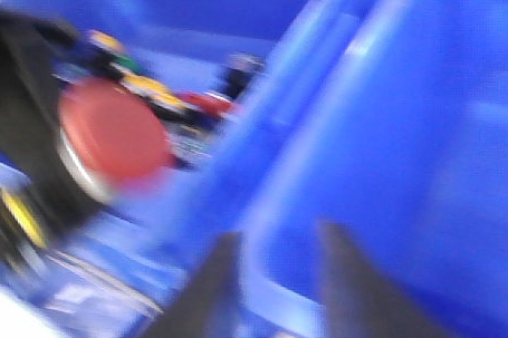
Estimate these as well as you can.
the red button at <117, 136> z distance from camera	17.9 centimeters.
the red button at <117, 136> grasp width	2.9 centimeters.
